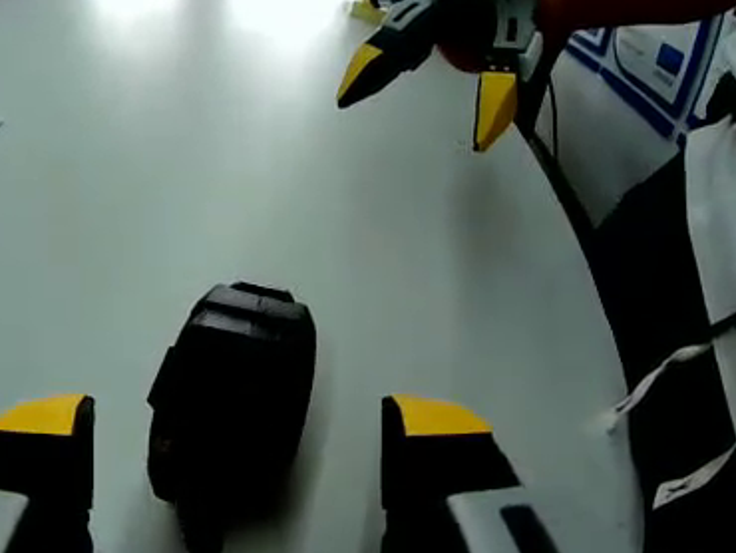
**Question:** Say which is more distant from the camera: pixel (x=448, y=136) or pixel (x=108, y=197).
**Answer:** pixel (x=448, y=136)

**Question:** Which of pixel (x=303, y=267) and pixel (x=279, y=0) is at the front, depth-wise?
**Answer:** pixel (x=303, y=267)

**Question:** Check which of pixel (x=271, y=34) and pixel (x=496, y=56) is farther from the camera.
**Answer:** pixel (x=271, y=34)

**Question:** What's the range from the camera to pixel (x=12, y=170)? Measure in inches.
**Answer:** 8.9

